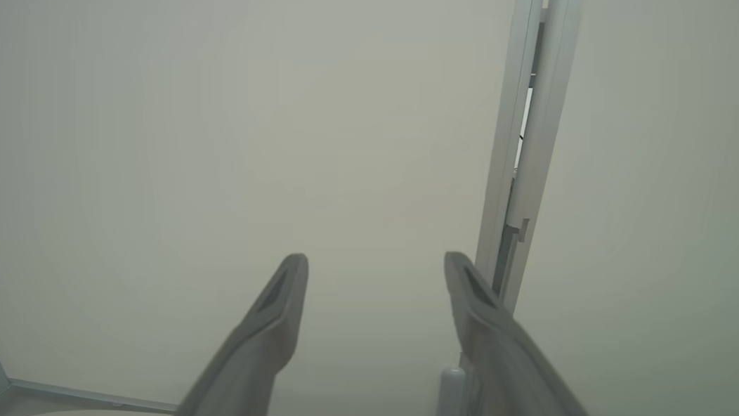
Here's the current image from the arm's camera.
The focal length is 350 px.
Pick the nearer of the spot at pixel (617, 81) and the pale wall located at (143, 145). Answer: The spot at pixel (617, 81)
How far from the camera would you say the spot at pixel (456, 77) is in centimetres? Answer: 40.4cm
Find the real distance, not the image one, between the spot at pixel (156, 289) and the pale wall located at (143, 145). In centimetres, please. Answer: 22.9cm
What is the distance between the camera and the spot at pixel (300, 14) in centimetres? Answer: 39.9cm
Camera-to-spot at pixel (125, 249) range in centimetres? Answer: 53.2cm
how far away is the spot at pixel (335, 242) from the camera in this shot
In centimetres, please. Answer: 49.0cm
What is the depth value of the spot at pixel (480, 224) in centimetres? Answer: 46.1cm
